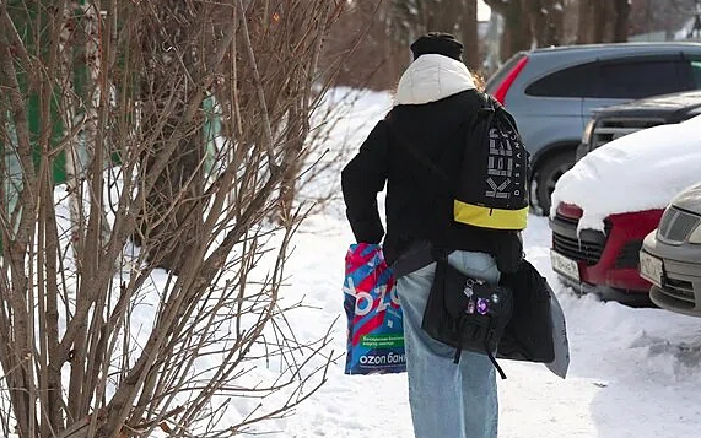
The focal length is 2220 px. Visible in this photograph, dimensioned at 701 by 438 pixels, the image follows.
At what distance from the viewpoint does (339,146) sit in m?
24.0

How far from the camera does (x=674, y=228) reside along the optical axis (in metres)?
11.2

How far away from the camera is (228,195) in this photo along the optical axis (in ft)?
22.0

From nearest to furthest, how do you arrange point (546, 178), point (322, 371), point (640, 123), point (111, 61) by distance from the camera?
point (111, 61), point (322, 371), point (640, 123), point (546, 178)

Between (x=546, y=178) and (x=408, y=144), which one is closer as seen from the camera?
(x=408, y=144)

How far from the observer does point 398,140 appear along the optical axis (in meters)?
7.93

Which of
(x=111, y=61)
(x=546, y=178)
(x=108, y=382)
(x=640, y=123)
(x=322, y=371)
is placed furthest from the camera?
(x=546, y=178)

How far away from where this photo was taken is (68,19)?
704 centimetres

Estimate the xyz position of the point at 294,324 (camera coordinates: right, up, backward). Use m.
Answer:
(-0.35, -0.66, -13.87)

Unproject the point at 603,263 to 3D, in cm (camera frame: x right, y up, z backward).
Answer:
(155, -27, -1362)

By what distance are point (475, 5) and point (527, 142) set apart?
46276 millimetres

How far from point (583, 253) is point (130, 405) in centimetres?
792

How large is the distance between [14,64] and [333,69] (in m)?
1.08

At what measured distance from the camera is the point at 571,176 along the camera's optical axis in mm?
14861

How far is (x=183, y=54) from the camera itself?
6.86 meters

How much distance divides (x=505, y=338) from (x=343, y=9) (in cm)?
185

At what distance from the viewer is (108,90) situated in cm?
612

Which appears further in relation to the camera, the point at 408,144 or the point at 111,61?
the point at 408,144

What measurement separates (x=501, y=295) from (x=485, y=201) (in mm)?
409

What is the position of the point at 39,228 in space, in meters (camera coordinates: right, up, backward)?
(-0.88, -0.03, -6.31)

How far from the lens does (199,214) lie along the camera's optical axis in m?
6.57

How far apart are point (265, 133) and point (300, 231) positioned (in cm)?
1637

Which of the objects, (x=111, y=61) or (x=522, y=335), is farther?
(x=522, y=335)
